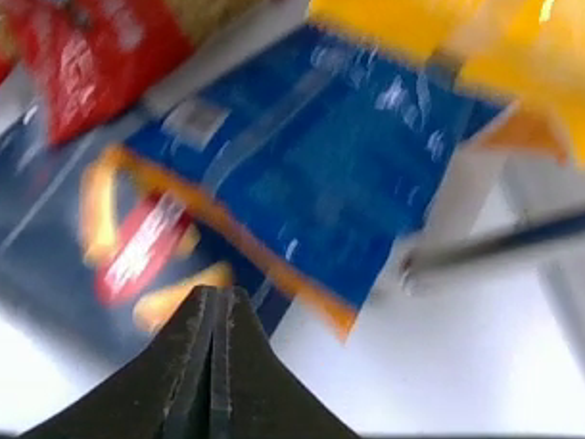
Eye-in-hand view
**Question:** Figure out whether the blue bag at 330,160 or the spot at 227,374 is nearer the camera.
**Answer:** the spot at 227,374

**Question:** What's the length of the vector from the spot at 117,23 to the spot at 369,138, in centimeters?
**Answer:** 15.1 centimeters

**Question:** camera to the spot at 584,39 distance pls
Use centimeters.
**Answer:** 17.9 centimeters

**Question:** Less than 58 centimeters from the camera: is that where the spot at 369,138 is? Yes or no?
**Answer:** yes

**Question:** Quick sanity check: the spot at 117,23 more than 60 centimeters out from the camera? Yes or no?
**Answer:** no

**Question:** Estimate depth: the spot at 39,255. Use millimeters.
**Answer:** 432 millimeters

